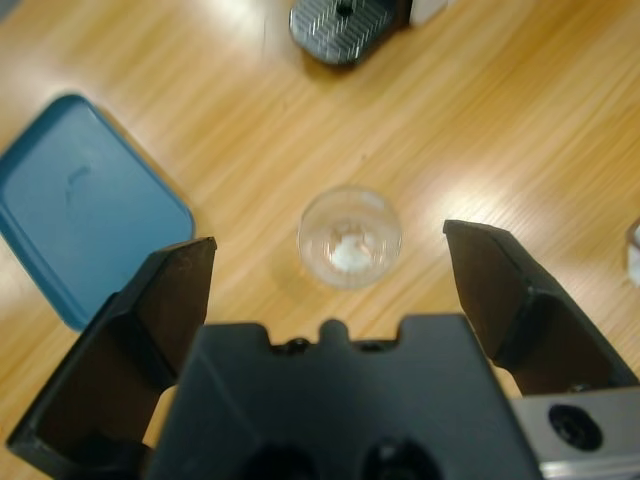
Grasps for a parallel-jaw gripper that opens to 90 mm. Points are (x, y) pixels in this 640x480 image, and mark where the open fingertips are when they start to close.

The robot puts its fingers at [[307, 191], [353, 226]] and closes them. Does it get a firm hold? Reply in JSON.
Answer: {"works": true}

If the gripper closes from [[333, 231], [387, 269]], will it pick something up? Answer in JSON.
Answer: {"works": false, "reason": "misses"}

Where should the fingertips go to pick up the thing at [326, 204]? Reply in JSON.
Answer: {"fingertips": [[316, 193], [342, 224]]}

